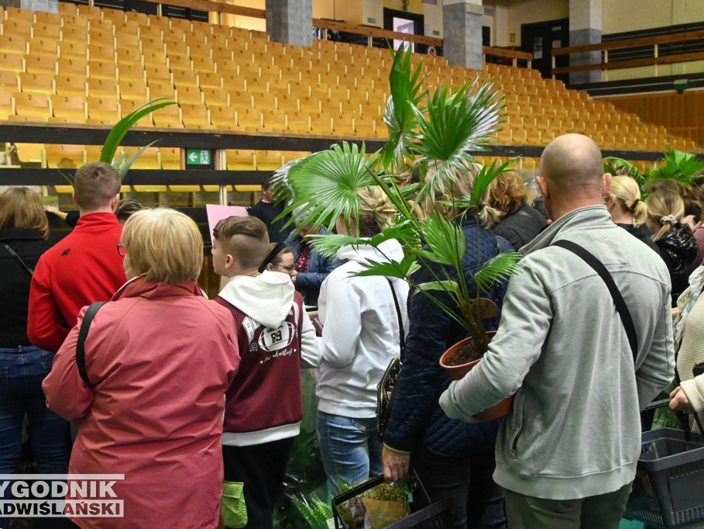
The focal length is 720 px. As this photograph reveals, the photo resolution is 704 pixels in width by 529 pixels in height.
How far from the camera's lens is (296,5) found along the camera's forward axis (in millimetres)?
11682

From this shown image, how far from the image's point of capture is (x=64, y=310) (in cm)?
244

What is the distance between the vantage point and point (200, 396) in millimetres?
1843

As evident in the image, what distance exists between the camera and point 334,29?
13.8 meters

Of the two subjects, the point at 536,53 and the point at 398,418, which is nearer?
the point at 398,418

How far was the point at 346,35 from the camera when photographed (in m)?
15.0

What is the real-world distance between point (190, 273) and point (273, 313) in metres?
0.42

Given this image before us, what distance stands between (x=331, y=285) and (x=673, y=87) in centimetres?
1514

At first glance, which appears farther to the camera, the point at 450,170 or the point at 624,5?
the point at 624,5

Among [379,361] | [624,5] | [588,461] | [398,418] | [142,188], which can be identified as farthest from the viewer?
[624,5]

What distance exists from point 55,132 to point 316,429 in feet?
12.5

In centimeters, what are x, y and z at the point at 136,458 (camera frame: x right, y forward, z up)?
(-52, 175, -47)

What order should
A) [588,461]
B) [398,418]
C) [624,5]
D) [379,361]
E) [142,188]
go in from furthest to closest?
[624,5] → [142,188] → [379,361] → [398,418] → [588,461]

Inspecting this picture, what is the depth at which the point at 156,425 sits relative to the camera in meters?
1.76

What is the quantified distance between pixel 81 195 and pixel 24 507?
48.7 inches

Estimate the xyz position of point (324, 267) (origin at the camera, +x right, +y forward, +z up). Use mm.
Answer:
(-136, 3646, -14)

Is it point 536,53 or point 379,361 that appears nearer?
point 379,361

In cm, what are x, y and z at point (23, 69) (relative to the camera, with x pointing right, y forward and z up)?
(-330, 733, 196)

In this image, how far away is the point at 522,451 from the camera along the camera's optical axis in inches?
64.2

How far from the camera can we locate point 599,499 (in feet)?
5.42

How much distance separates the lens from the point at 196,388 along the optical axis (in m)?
1.82

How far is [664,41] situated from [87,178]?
15.5m

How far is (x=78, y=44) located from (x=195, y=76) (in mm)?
1349
